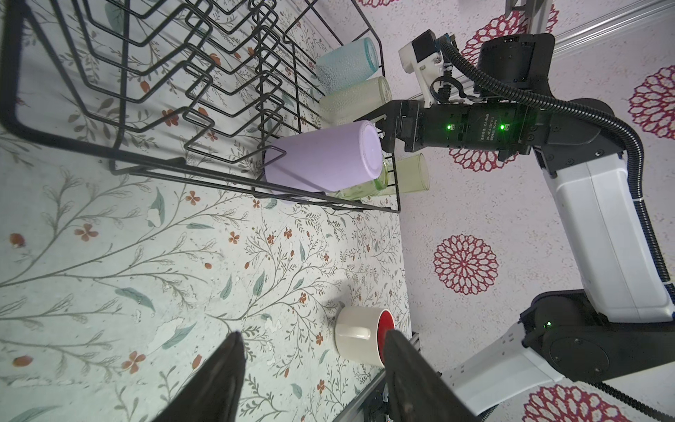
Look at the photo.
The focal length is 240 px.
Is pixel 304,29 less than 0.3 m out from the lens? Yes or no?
No.
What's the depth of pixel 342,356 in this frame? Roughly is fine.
0.41 m.
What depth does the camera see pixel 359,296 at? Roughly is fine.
0.50 m.
